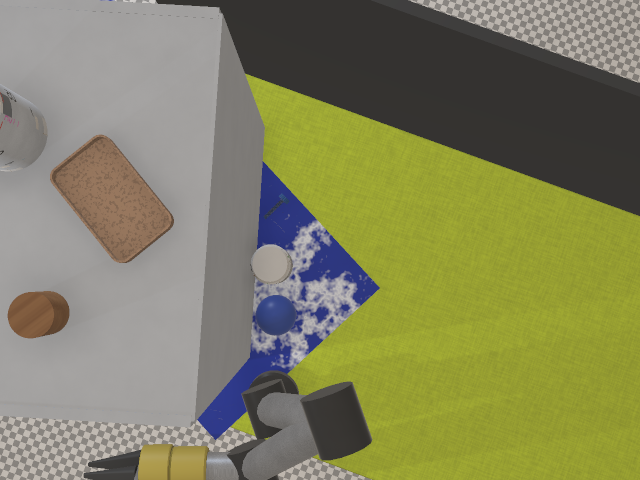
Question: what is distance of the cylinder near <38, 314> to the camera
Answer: Close to 25.1 inches.

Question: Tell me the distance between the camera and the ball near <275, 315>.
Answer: Maybe 44.9 inches.

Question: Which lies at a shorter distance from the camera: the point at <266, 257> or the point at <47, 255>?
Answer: The point at <47, 255> is the nearer one.

